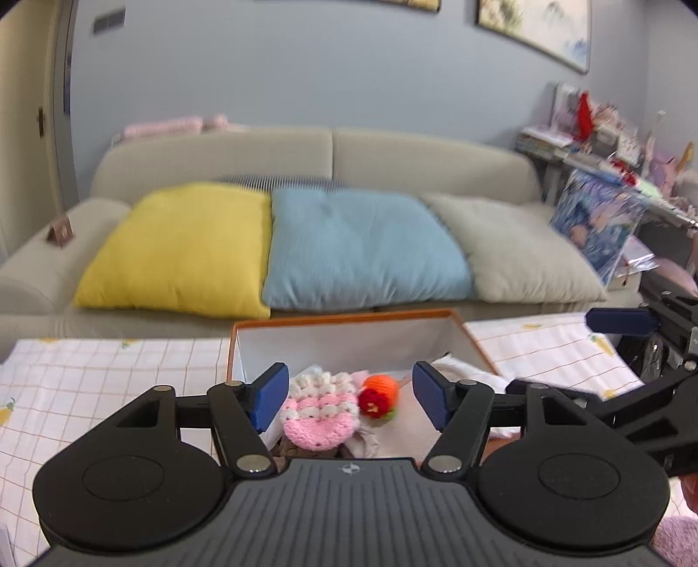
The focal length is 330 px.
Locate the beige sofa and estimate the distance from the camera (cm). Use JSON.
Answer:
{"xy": [428, 157], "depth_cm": 116.7}

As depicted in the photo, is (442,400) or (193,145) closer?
(442,400)

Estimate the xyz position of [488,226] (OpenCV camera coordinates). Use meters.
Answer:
(0.330, -0.159, 0.719)

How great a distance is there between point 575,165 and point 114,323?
157.5 cm

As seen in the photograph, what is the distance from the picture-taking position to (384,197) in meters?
0.78

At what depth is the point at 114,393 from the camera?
375mm

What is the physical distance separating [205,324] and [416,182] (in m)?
0.94

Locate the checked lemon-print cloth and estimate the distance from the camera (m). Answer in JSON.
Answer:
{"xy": [100, 375], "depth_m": 0.394}

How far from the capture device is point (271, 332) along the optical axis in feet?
1.28

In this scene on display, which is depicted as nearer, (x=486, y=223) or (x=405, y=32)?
(x=486, y=223)

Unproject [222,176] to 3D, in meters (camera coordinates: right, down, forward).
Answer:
(-0.453, -0.411, 1.039)

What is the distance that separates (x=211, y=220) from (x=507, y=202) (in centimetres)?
119.3

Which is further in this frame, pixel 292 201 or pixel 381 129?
pixel 381 129

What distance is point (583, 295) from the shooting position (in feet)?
2.13

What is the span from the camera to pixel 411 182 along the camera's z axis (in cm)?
116.5

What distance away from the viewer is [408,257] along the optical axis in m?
0.60

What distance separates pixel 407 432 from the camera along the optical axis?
12.07 inches

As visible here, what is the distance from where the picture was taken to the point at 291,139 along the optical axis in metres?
1.08

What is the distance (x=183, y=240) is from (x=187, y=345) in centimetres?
20.5
